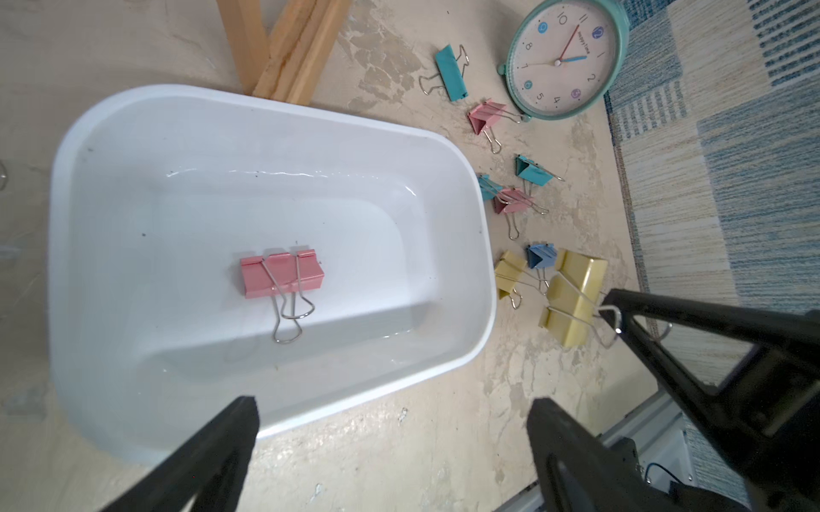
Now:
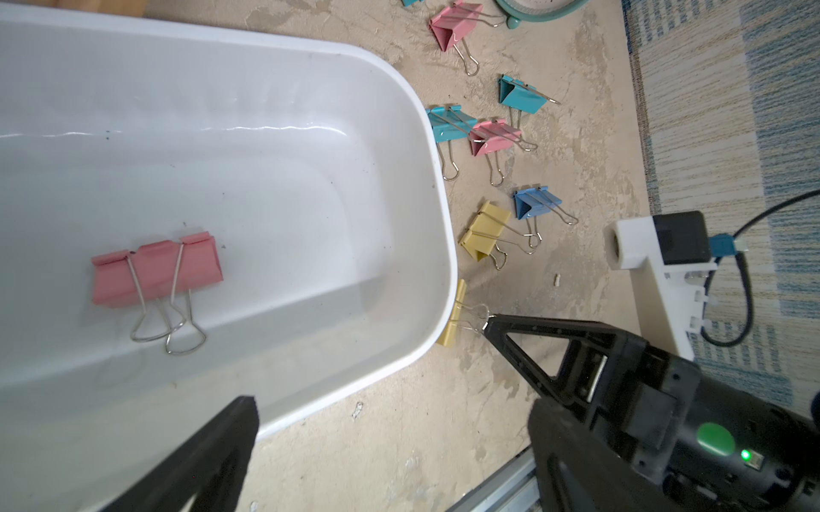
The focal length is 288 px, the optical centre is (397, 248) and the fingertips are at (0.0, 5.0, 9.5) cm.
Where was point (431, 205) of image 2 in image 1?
[477, 247]
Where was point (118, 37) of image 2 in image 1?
[288, 116]
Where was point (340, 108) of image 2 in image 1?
[410, 170]
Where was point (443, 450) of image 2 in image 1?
[468, 467]
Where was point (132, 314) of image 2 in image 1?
[256, 306]
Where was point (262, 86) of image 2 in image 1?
[366, 152]
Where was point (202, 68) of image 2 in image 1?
[332, 139]
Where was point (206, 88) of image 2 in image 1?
[330, 150]
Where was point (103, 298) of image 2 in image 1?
[247, 290]
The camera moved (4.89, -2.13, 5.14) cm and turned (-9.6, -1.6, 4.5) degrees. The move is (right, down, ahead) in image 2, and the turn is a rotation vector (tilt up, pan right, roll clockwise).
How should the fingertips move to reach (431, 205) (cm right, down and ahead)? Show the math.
Same point in image 1: (477, 247)
Lens distortion: small
With the camera's turn undone = (477, 247) rotated by (9.6, 1.6, -4.5) degrees = (485, 191)
Parallax in x = 485 − 431 = 54 px
Pixels from centre = 485 − 397 = 88 px
Depth = (focal length × move right − pixels from centre × move ahead) / parallax = (288 × 4.89 − 88 × 5.14) / 54 = (1408.32 − 452.32) / 54 = 956 / 54 = 17.7 cm
Right of the camera ≈ 2.2 cm
Down from the camera ≈ -2.5 cm
Offset = (right, down, depth) − fingertips = (2.2, -2.5, 17.7) − (0.0, 5.0, 9.5) = (2.2, -7.5, 8.2) cm
Between the fingers? no
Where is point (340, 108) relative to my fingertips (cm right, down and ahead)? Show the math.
Same point in image 1: (410, 170)
Lens distortion: small
With the camera's turn undone = (410, 170) rotated by (9.6, 1.6, -4.5) degrees = (411, 114)
Parallax in x = 411 − 340 = 71 px
Pixels from centre = 411 − 397 = 14 px
Depth = (focal length × move right − pixels from centre × move ahead) / parallax = (288 × 4.89 − 14 × 5.14) / 71 = (1408.32 − 71.96) / 71 = 1336.36 / 71 = 18.8 cm
Right of the camera ≈ -3.7 cm
Down from the camera ≈ -8.6 cm
Offset = (right, down, depth) − fingertips = (-3.7, -8.6, 18.8) − (0.0, 5.0, 9.5) = (-3.7, -13.6, 9.3) cm
Between the fingers? no
